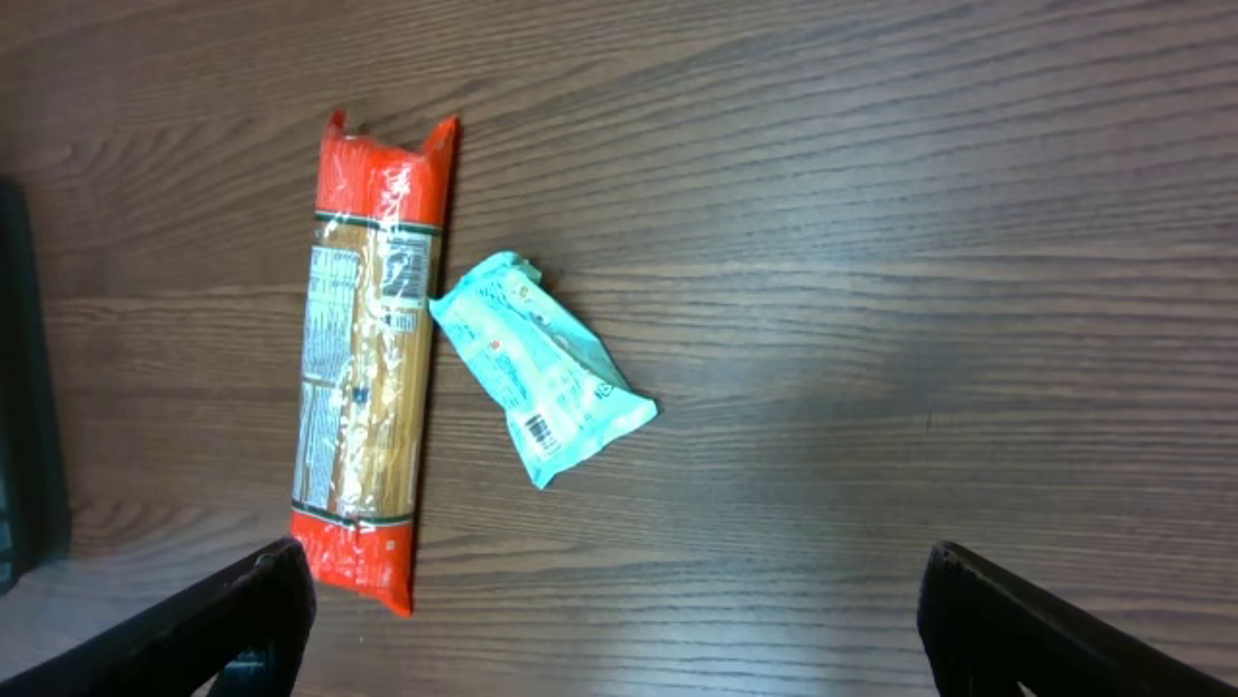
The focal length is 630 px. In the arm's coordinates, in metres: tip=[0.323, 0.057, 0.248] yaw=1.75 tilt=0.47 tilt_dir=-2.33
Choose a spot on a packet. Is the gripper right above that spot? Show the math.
Packet: at (538, 364)
Where the gripper would land: (751, 385)
Error right in the picture ≈ -0.115 m
Error up in the picture ≈ 0.010 m
Picture right, in the arm's axes = (cos(yaw), sin(yaw)) = (cos(1.75), sin(1.75)) = (-0.178, 0.984)
Picture up, in the arm's axes = (-sin(yaw), cos(yaw)) = (-0.984, -0.178)
Move = error right × picture right + error up × picture up = -0.115 × (-0.178, 0.984) + 0.010 × (-0.984, -0.178) = (0.011, -0.115) m
New position = tip + move = (0.323, 0.057) + (0.011, -0.115) = (0.334, -0.058) m
Length of the move = √(0.011² + (-0.115)²) = 0.116 m
Lined up (within 0.02 m)? 0.116 ≥ 0.02, so no
